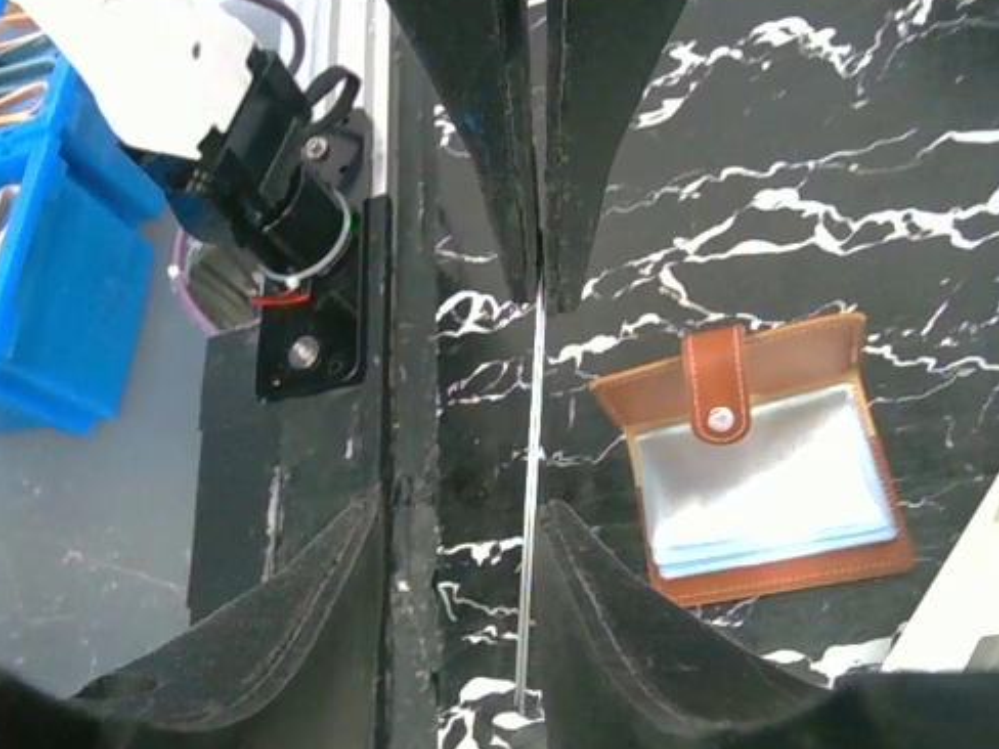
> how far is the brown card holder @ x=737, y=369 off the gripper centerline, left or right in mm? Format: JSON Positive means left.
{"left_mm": -103}
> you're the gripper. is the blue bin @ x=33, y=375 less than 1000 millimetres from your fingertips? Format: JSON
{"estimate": true}
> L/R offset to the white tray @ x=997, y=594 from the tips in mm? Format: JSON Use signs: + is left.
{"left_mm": -203}
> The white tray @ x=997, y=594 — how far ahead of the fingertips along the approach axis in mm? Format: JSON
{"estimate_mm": 74}
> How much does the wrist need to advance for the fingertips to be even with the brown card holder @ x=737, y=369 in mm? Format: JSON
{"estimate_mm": 134}
